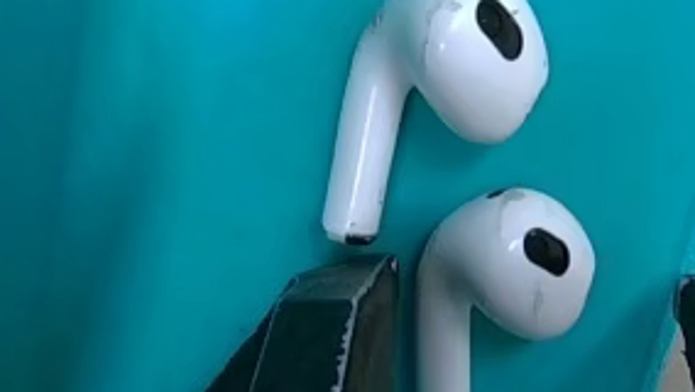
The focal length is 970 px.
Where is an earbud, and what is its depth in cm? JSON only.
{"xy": [500, 278], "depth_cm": 9.5}
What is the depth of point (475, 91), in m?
0.091
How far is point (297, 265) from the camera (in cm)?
10.3
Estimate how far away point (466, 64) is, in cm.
9.0
